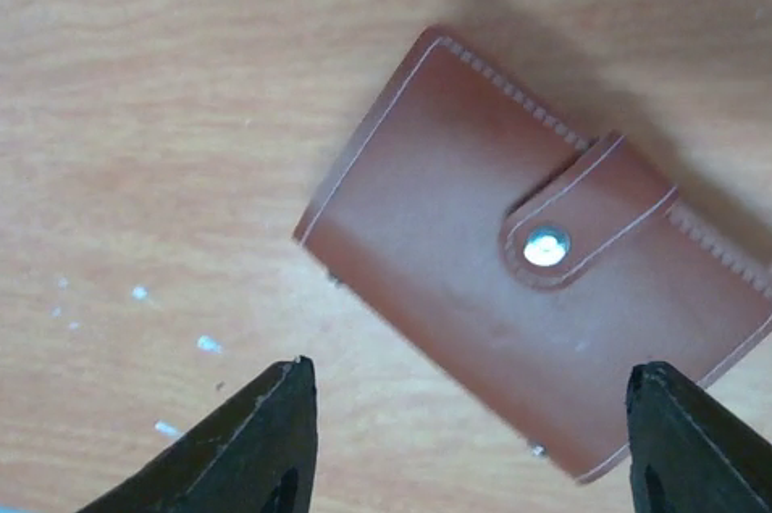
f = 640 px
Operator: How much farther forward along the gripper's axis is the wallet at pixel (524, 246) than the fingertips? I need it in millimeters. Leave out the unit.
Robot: 56
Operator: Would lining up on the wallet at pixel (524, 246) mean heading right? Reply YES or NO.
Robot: YES
